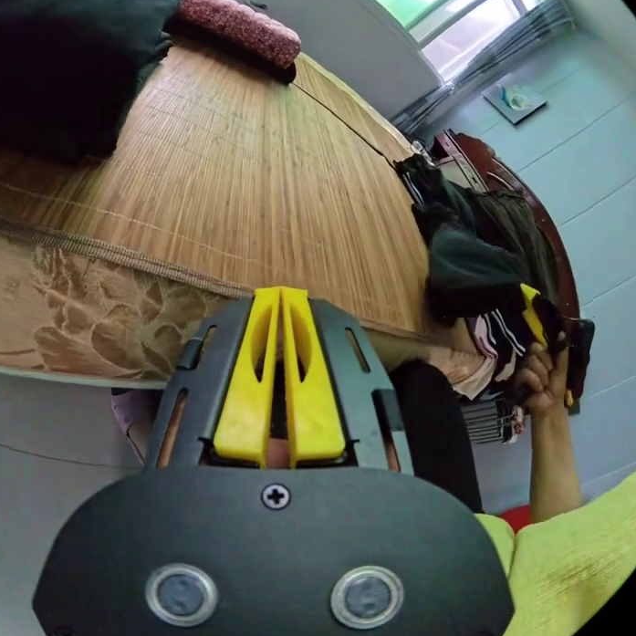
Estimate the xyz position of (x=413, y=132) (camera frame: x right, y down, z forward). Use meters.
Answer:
(1.152, -2.000, 2.329)

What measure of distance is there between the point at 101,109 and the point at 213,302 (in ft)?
0.71

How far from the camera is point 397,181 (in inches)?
35.16

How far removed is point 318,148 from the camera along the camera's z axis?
0.52 metres

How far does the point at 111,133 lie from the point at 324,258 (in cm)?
31.1

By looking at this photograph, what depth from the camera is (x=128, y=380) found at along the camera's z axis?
0.783 feet

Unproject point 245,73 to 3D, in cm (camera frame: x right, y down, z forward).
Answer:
(-15.6, -61.8, 44.8)

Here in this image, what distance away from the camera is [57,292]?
14.1 cm

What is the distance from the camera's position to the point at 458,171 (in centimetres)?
187.3

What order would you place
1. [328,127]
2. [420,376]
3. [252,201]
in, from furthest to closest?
1. [328,127]
2. [420,376]
3. [252,201]

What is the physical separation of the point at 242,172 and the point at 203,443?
13.93 inches

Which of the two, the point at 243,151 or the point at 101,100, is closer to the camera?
the point at 101,100

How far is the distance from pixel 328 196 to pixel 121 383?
45.3 cm

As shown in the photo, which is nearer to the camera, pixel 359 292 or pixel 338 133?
pixel 359 292

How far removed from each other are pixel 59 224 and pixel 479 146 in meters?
2.89

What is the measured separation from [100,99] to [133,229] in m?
0.13

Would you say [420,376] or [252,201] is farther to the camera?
[420,376]

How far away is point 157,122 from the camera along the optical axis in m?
0.23

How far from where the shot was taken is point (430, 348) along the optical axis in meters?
0.54

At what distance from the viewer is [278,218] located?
332mm

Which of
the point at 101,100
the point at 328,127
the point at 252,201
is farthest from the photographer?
the point at 328,127

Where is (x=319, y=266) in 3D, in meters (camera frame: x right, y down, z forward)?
(0.003, -0.071, 0.355)

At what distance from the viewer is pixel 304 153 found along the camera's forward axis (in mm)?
458
